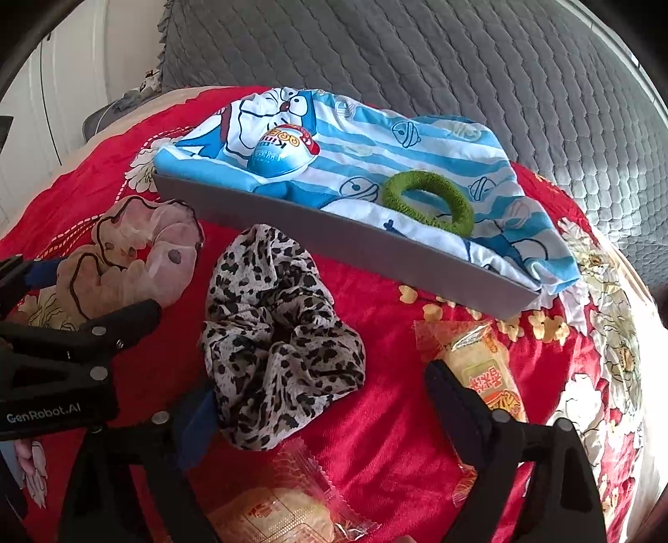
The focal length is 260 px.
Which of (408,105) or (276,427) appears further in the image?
(408,105)

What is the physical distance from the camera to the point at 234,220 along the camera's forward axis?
0.541 feet

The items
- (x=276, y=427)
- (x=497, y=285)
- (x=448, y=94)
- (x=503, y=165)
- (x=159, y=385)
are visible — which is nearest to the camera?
(x=276, y=427)

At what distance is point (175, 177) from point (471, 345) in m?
0.217

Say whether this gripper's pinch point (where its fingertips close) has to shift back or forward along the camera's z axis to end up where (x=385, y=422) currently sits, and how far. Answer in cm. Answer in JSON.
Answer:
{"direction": "back", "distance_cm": 1.9}

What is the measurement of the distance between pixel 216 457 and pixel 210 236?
142mm

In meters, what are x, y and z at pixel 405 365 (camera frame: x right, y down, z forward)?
(0.039, 0.039, 0.127)

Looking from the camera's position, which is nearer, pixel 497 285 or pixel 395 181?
pixel 497 285

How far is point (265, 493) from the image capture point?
7.3 cm

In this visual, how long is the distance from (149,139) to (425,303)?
0.347 meters

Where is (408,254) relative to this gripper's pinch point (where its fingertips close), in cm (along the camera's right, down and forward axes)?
(4.3, -5.8, 1.3)

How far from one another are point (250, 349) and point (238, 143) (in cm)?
22.8

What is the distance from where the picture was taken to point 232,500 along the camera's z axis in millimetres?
76

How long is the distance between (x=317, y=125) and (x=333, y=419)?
0.312 meters

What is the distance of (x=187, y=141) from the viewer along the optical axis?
17.0cm

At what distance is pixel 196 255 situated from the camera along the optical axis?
13.8 centimetres

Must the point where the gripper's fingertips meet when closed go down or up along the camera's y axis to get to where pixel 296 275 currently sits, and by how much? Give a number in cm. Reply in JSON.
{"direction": "up", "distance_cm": 4.4}

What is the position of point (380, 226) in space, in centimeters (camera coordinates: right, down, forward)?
(2.8, -3.7, 14.0)

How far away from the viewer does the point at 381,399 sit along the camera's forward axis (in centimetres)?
11.6

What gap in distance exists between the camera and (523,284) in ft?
0.409

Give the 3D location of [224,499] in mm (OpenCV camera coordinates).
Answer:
(-48, 92, 78)

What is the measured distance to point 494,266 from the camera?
12.9 cm

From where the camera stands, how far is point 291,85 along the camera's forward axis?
0.424m

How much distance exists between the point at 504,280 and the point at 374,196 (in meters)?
0.127

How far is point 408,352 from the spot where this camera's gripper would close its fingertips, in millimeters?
40

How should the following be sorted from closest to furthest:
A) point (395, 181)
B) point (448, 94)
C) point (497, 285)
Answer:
point (497, 285)
point (395, 181)
point (448, 94)

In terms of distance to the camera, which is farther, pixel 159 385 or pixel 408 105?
pixel 408 105
